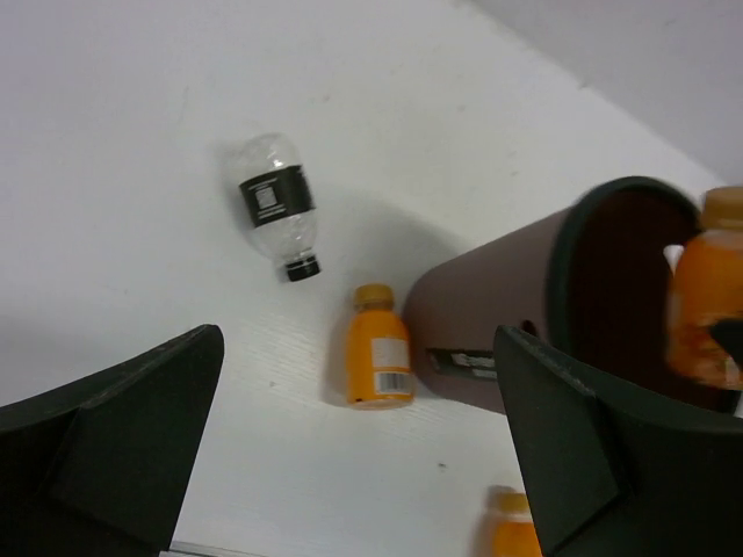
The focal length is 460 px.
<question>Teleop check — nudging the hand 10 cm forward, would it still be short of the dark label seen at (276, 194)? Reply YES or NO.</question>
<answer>YES</answer>
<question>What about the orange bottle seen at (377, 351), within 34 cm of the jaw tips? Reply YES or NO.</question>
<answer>YES</answer>
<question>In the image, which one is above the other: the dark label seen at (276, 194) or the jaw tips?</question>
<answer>the dark label seen at (276, 194)</answer>
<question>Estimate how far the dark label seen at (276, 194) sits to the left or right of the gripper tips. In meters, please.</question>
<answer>0.079 m left</answer>
